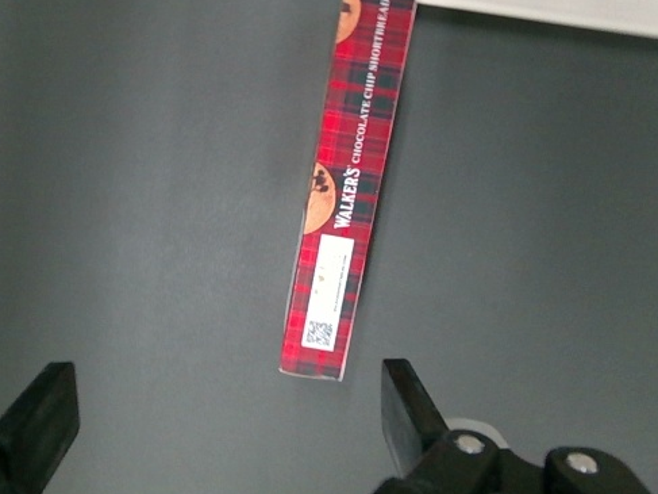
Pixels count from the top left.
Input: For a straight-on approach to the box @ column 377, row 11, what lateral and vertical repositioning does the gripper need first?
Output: Go 3.0 in right and 5.1 in up.
